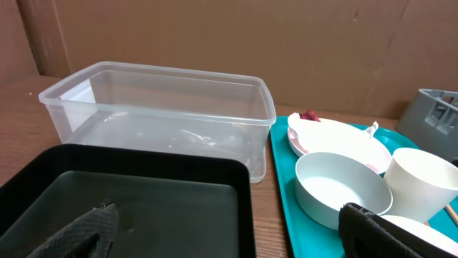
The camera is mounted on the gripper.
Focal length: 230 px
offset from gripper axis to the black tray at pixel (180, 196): Left: 7cm and down: 15cm.
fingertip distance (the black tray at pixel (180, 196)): 23cm.
